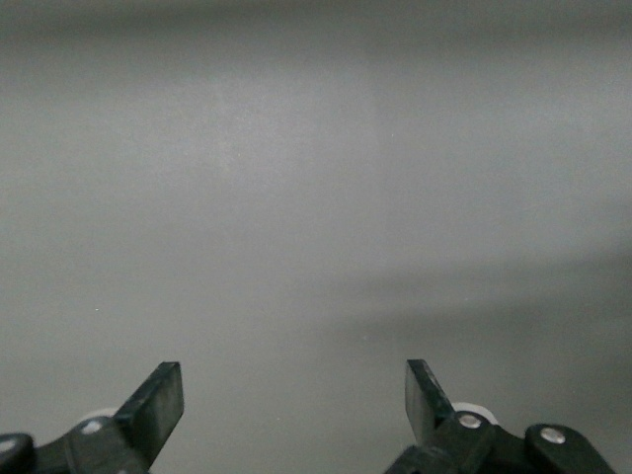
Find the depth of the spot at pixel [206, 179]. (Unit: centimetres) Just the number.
54.4
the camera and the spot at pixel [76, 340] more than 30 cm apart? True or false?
True
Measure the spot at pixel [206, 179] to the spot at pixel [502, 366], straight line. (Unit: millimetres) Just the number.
516
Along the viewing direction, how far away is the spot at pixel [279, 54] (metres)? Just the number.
0.520
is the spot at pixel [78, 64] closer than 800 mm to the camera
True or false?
True
